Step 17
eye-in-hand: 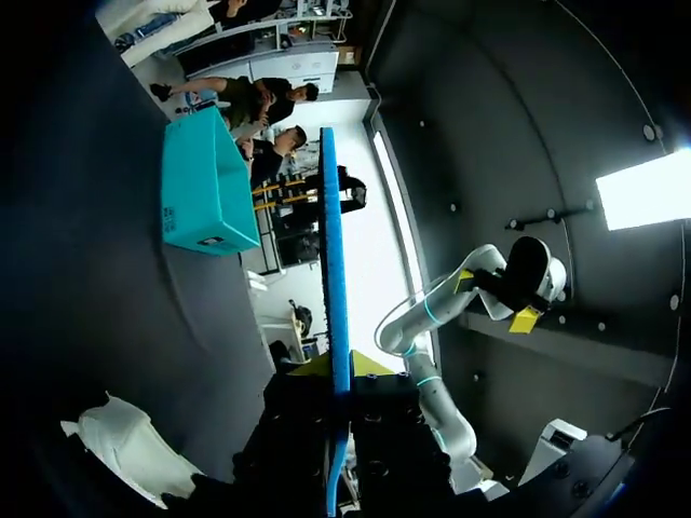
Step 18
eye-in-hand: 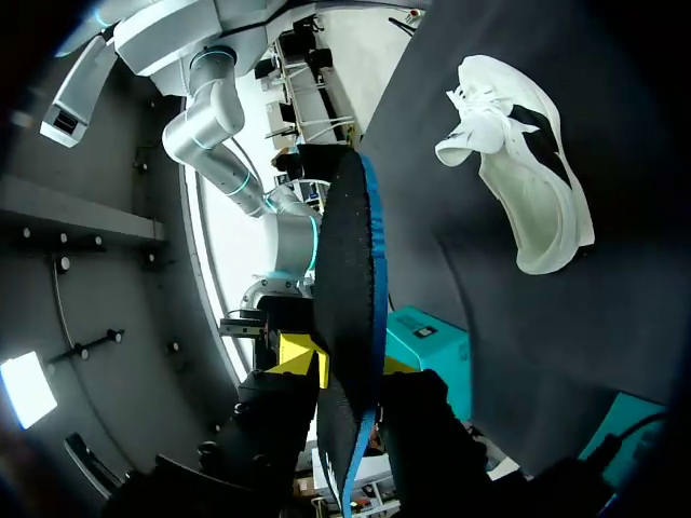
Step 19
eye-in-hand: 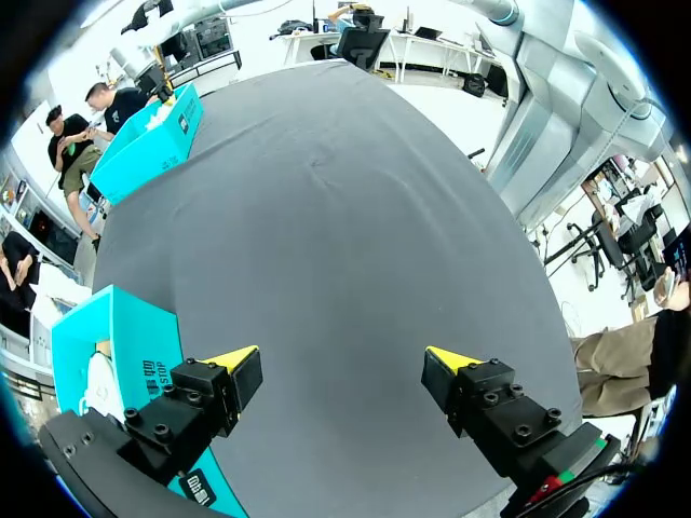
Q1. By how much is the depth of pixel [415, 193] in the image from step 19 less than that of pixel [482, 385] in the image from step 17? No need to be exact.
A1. 2.5 m

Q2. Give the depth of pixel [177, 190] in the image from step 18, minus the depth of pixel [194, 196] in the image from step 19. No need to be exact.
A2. 2.2 m

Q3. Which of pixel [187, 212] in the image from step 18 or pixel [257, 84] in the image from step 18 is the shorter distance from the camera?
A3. pixel [187, 212] in the image from step 18

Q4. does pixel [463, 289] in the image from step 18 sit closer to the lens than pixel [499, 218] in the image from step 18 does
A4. no

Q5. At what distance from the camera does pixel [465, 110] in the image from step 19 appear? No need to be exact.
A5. about 2.0 m

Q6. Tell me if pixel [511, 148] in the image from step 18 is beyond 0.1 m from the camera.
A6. yes

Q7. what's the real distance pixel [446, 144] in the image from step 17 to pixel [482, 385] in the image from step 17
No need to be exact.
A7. about 3.8 m

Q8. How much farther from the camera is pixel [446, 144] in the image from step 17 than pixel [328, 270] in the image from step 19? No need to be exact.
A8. 2.4 m

